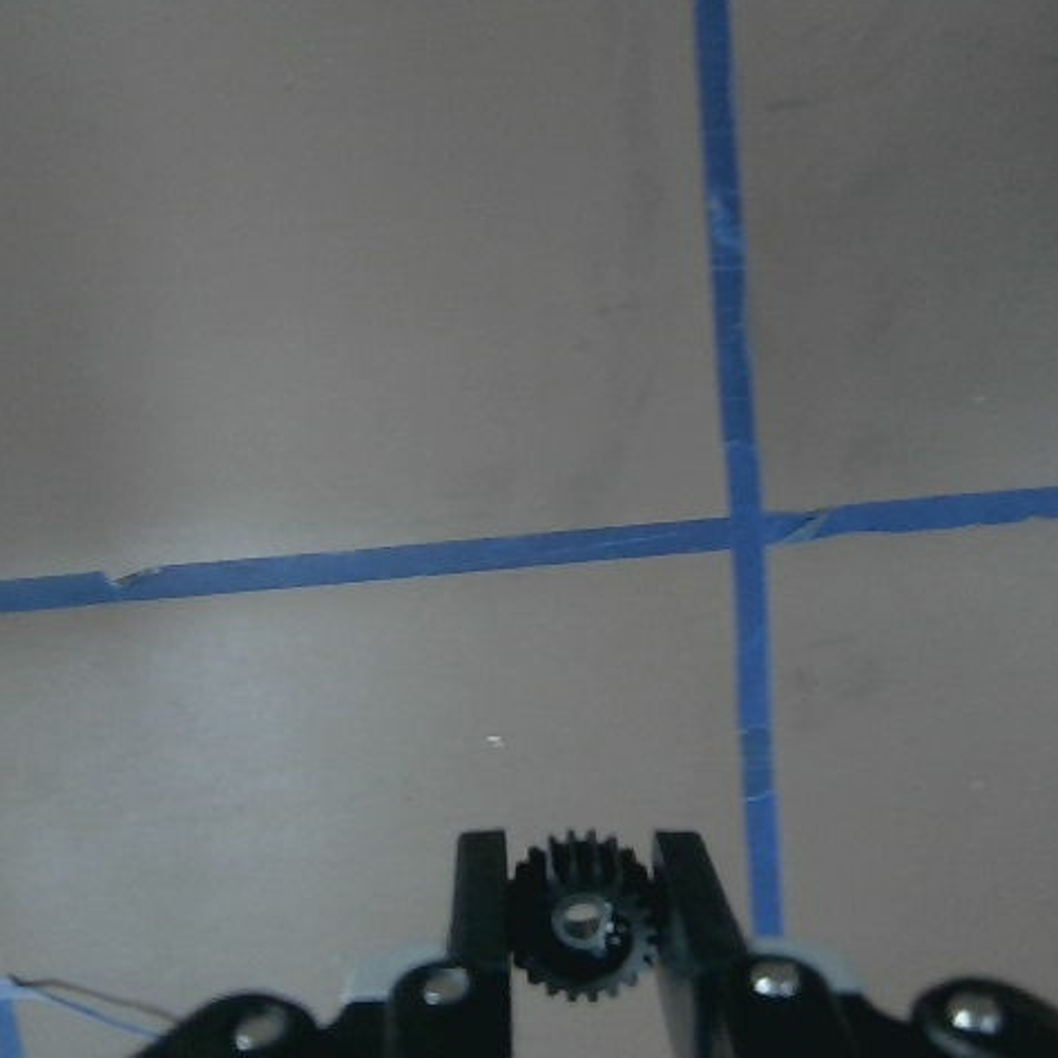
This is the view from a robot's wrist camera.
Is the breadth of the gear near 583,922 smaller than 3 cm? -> Yep
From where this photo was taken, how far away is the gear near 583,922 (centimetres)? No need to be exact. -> Roughly 14 cm from the viewpoint.
